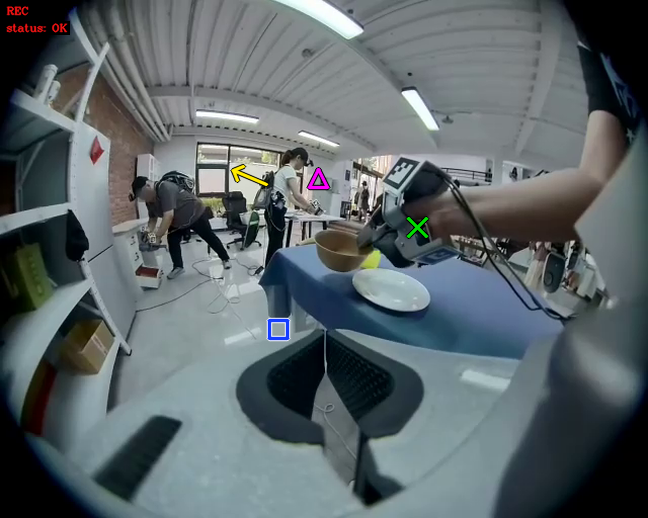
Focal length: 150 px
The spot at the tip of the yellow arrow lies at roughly 375cm from the camera.
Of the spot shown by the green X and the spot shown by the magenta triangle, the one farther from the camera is the spot shown by the magenta triangle.
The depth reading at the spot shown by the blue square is 112cm.
